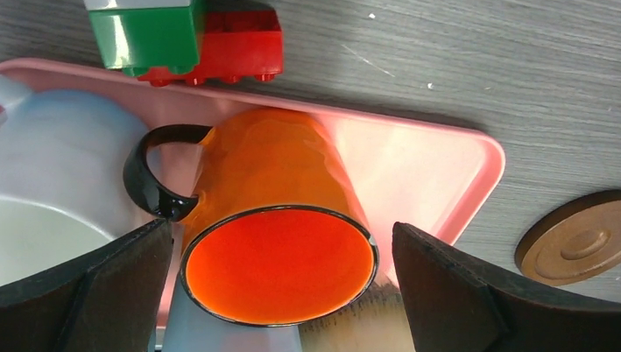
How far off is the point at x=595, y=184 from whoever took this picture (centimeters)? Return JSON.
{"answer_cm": 29.9}
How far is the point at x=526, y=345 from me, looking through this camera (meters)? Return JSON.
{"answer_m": 0.068}
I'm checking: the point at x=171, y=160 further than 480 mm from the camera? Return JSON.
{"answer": false}
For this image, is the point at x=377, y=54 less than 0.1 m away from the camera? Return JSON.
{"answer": false}
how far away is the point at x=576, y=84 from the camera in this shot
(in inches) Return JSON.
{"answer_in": 9.4}
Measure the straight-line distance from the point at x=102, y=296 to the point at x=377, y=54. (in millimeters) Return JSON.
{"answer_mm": 172}
